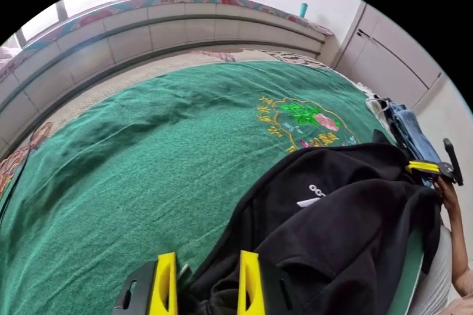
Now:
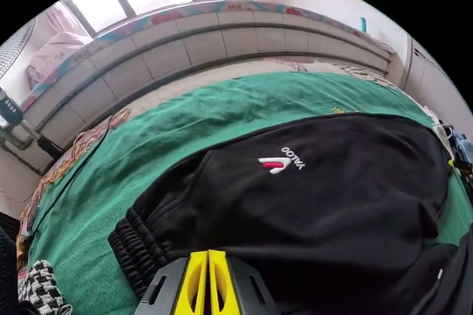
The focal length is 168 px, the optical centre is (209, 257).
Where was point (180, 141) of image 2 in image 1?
[105, 154]
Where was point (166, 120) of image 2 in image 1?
[88, 133]
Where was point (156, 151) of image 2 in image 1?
[81, 169]
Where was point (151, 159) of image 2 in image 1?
[77, 180]
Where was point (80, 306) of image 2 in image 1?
out of view
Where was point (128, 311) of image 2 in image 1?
out of view
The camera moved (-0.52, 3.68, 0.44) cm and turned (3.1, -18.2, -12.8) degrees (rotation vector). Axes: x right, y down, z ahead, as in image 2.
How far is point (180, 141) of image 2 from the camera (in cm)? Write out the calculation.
Same point in image 1: (105, 154)
Lens distortion: too large to triangulate
Estimated depth ≈ 34.5 cm
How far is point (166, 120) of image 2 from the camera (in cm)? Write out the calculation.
Same point in image 1: (88, 133)
Lens distortion: too large to triangulate
Estimated depth ≈ 35.2 cm
